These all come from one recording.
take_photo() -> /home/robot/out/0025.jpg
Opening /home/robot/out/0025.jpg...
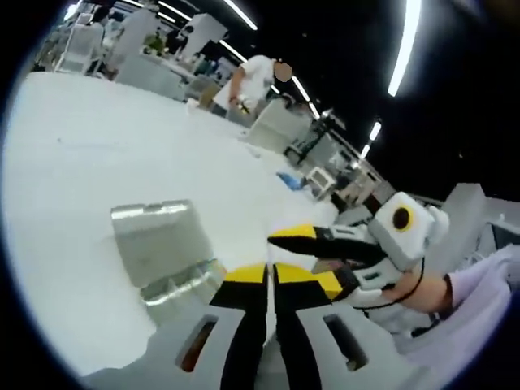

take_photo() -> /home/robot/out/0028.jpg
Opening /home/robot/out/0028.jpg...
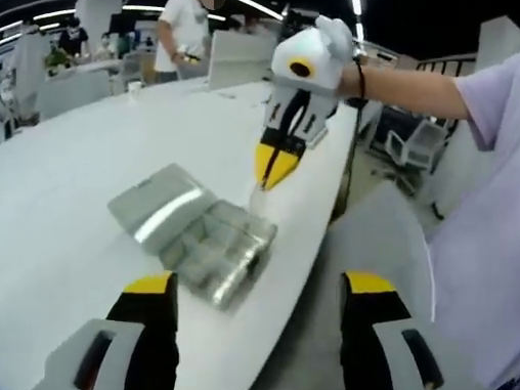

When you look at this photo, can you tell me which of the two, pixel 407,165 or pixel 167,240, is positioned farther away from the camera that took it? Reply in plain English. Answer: pixel 407,165
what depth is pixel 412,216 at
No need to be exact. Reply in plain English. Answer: I'd say 0.27 metres.
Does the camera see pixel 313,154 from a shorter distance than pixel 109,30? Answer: Yes
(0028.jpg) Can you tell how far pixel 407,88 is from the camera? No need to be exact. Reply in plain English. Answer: About 0.24 metres from the camera.
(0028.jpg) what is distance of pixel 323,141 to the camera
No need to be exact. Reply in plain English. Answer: It's 0.82 metres away.
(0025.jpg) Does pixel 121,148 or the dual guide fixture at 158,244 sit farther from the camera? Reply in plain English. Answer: I'd go with pixel 121,148.
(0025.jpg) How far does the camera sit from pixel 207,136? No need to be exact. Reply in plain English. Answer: The depth is 0.83 metres.
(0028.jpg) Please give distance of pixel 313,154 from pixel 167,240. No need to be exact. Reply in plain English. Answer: Looks like 0.55 metres.
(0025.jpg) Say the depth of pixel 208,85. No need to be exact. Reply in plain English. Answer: About 2.56 metres from the camera.
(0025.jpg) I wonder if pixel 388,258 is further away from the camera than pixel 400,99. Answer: No
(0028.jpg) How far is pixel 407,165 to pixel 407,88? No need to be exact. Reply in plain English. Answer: Just about 2.13 metres.
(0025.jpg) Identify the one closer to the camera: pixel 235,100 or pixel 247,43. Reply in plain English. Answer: It's pixel 235,100.
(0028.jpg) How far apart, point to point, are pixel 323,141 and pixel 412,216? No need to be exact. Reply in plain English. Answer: roughly 0.61 metres
